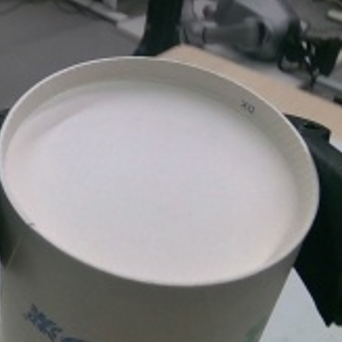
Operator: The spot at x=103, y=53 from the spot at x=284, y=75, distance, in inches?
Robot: 30.8 in
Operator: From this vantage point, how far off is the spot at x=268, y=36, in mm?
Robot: 1921 mm
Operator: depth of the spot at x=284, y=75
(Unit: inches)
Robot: 78.1 in
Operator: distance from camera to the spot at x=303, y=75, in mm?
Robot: 1998 mm
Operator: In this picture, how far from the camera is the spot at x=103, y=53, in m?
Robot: 1.984 m
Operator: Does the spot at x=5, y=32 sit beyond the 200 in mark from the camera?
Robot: No
